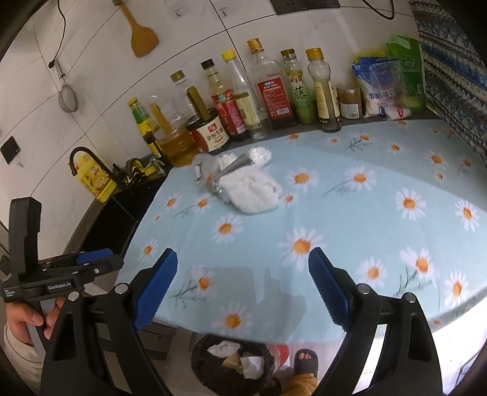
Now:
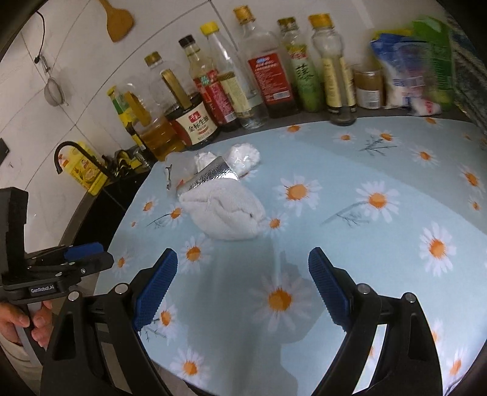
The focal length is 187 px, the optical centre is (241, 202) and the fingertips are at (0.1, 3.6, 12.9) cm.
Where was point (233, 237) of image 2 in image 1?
[261, 208]
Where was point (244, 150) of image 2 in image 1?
[260, 151]
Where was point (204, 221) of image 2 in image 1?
[240, 196]
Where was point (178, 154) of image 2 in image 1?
[205, 155]
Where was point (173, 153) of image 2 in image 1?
[199, 154]
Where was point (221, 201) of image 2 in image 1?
[255, 178]
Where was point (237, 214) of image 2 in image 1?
[266, 187]
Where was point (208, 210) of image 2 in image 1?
[244, 186]
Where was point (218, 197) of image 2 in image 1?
[252, 176]
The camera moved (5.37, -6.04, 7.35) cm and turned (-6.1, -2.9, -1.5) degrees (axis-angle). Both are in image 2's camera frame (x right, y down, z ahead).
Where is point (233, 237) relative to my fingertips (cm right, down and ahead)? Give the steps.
Same point in image 1: (261, 208)
Lens distortion: small
Corrected for the turn = (261, 208) rotated by (6.1, 2.9, 1.5) degrees = (271, 189)
Disparity in y = 189 - 237 = -48 px
Pixels from centre = 189 - 202 = -13 px
Depth = (focal length · move down - pixels from centre · move ahead) / disparity = (187 · (-6.04) - (-13) · 7.35) / (-48) = (-1129.48 - (-95.55)) / (-48) = -1033.93 / (-48) = 21.5 cm
Right of the camera = (x - centre x) · depth / focal length = (233 - 241) · 21.5 / 187 = -0.9 cm
Down from the camera = (y - centre y) · depth / focal length = (237 - 202) · 21.5 / 187 = 4.0 cm
From the fingertips = (right, down, depth) - fingertips = (-0.9, 4.0, 21.5) - (0.1, 3.6, 12.9) = (-1.0, 0.4, 8.6) cm
If I closed now, would that point be between the fingertips? no
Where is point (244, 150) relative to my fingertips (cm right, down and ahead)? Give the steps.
Same point in image 1: (260, 151)
Lens distortion: small
Corrected for the turn = (260, 151) rotated by (6.1, 2.9, 1.5) degrees = (272, 129)
Disparity in x = 272 - 244 = 28 px
Pixels from centre = 272 - 241 = 31 px
Depth = (focal length · move right - pixels from centre · move ahead) / disparity = (187 · 5.37 - 31 · 7.35) / 28 = (1004.19 - 227.85) / 28 = 776.34 / 28 = 27.7 cm
Right of the camera = (x - centre x) · depth / focal length = (244 - 241) · 27.7 / 187 = 0.4 cm
Down from the camera = (y - centre y) · depth / focal length = (150 - 202) · 27.7 / 187 = -7.7 cm
From the fingertips = (right, down, depth) - fingertips = (0.4, -7.7, 27.7) - (0.1, 3.6, 12.9) = (0.3, -11.3, 14.8) cm
If I closed now, would that point be between the fingertips? no
